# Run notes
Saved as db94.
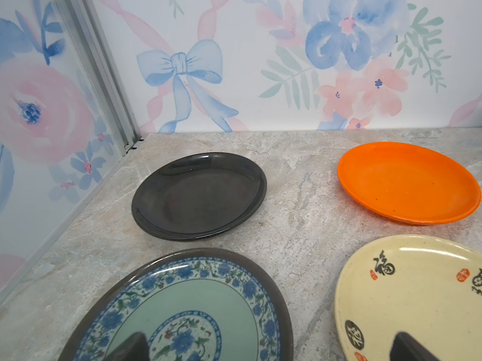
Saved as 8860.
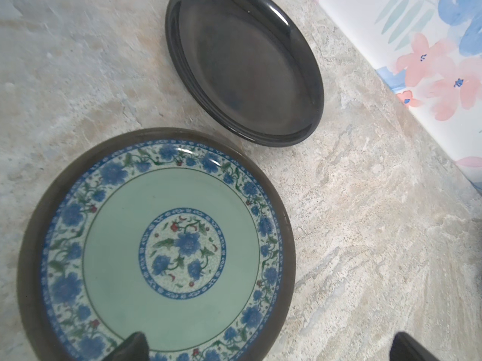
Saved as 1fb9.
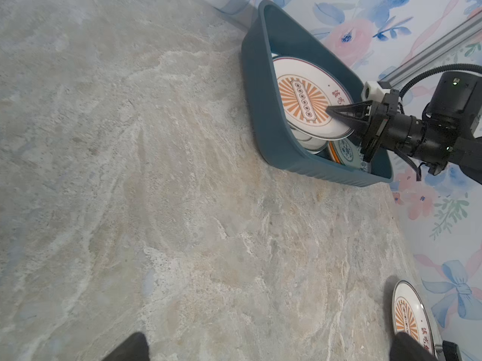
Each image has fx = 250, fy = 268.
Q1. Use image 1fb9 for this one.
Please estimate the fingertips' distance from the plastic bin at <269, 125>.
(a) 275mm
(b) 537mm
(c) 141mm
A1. a

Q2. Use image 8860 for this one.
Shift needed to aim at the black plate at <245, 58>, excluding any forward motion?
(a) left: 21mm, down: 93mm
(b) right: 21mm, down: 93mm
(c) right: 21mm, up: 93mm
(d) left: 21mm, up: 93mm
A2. d

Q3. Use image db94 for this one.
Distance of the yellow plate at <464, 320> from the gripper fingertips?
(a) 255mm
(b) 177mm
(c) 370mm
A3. b

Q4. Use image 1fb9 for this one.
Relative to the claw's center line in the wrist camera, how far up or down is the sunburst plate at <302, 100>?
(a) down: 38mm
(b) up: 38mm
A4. b

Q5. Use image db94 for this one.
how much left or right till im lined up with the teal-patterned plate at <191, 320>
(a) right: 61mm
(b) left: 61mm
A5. b

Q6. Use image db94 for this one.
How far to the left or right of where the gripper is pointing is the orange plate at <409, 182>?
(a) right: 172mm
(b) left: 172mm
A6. a

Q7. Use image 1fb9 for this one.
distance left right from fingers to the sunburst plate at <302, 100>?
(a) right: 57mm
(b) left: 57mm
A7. a

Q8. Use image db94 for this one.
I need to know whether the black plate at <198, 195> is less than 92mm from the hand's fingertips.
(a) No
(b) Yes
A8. a

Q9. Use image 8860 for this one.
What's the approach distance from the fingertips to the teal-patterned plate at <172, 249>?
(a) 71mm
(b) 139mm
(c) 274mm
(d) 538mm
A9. a

